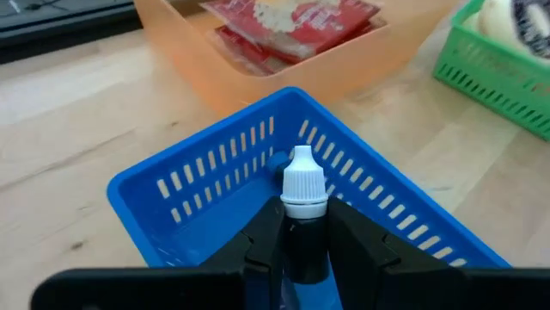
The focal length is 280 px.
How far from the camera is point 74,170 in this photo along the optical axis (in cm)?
17.6

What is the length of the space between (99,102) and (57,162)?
0.182ft

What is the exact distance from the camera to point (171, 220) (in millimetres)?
153

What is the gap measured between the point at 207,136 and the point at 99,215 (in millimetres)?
86

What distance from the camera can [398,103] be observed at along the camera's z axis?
0.850 ft

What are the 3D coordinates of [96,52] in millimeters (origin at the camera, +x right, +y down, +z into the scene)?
(-157, -92, 240)

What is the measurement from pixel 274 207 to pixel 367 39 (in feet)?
0.54

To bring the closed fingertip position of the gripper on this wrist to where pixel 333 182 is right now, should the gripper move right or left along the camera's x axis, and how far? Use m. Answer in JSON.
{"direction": "right", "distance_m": 0.024}

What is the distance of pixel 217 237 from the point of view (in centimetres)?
16.4

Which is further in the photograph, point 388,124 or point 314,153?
point 388,124

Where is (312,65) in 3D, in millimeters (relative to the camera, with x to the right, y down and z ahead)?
(23, -60, 180)

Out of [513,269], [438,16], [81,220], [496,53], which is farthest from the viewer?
[438,16]

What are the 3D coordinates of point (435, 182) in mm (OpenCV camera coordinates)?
(121, 19, 213)

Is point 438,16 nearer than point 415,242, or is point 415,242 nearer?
point 415,242

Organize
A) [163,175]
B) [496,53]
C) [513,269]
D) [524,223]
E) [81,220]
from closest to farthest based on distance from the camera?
1. [513,269]
2. [163,175]
3. [81,220]
4. [524,223]
5. [496,53]

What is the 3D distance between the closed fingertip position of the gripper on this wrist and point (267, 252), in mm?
47

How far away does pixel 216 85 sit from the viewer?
187 millimetres

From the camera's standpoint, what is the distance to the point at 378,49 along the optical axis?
231 mm

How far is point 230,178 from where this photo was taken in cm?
17.2

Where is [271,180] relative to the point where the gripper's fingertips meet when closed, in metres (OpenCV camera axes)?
(-0.014, -0.004, 0.079)

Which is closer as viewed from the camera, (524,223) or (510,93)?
(524,223)

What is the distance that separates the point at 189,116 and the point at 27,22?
0.525 feet

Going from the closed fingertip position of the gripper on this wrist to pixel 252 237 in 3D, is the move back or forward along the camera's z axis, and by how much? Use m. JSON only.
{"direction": "back", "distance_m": 0.037}

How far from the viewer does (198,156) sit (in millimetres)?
142

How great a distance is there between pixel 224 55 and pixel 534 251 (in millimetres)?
284

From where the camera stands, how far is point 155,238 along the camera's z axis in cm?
12.5

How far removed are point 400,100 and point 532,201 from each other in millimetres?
130
